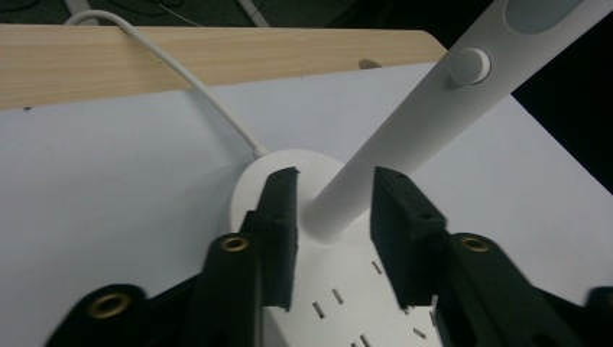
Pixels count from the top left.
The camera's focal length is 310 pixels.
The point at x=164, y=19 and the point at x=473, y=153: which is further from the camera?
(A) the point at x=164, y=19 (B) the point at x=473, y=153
(A)
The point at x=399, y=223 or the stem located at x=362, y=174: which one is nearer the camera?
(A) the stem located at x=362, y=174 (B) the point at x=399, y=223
(B)
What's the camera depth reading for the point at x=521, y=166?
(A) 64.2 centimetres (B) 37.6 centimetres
(B)
